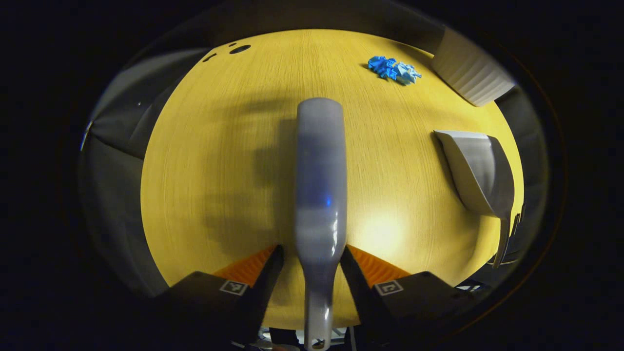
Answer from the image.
What's the distance from my viewpoint to the spot at pixel (360, 284)?
=> 7.7 cm
What's the camera depth reading for the spot at pixel (213, 80)?
=> 18.9 cm
So how far away from us is the spot at pixel (240, 264) in this picture?
=> 9.4 cm
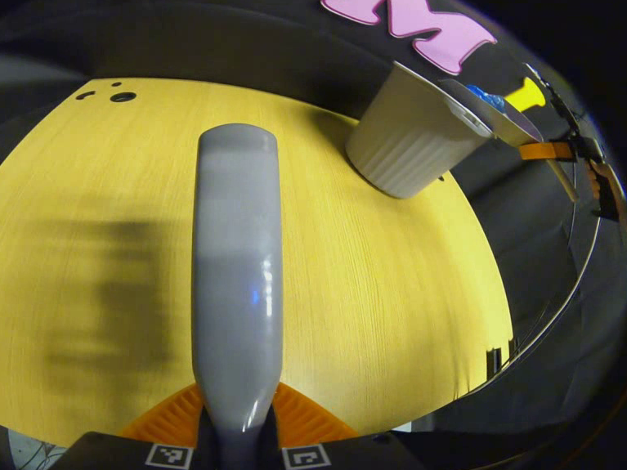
What's the distance from my viewpoint to the spot at pixel (114, 267)?
=> 19.2 cm
What's the camera depth reading for the spot at pixel (100, 87)?
=> 32.9 cm
So how far away from us is the spot at pixel (310, 230) in this picture?
=> 32.7 cm
